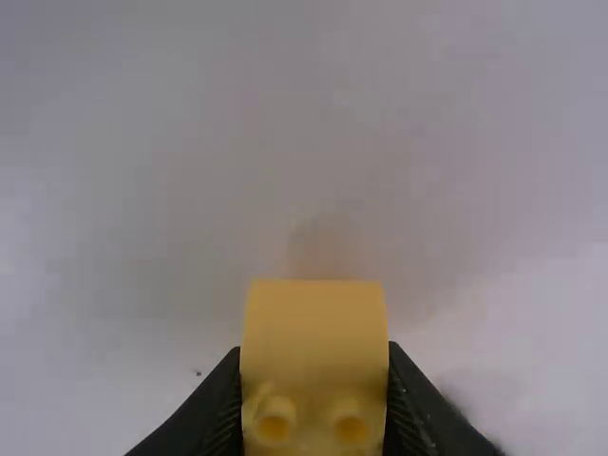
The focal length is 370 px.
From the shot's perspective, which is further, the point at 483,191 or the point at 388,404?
the point at 483,191

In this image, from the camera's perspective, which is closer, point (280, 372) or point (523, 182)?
point (280, 372)

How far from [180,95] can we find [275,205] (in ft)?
0.111

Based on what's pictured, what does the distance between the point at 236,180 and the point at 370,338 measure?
0.049m

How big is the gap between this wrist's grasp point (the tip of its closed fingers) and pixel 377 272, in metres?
0.033

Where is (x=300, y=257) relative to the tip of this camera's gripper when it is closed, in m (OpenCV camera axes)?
(-0.004, -0.027, 0.010)

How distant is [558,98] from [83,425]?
0.175m

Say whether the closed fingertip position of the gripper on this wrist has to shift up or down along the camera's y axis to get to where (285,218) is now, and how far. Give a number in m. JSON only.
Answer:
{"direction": "up", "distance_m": 0.038}

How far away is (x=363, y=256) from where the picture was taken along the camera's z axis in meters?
0.107

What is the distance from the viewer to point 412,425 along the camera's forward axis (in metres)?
0.062

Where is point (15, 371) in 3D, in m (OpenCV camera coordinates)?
(-0.089, 0.042, 0.110)

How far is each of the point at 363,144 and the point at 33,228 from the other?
8.4 cm

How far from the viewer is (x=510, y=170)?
101 mm

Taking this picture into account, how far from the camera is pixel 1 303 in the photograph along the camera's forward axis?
0.099 meters

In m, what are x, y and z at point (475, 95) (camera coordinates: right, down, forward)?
(0.040, -0.033, 0.090)

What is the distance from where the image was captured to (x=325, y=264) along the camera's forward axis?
4.21 inches

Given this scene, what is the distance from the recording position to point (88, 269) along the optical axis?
98 millimetres

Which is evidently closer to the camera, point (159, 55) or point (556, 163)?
point (159, 55)

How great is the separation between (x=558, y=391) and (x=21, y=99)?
203 millimetres

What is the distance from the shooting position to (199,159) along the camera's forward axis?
8.8 cm

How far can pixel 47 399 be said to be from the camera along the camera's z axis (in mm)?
117

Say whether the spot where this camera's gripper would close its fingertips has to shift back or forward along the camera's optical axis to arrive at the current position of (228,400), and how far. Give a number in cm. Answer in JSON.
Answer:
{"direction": "back", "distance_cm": 2.6}

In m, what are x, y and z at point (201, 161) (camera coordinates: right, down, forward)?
(-0.026, -0.017, 0.088)

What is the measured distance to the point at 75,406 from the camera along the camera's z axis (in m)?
0.120

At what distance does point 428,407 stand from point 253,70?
0.245 ft
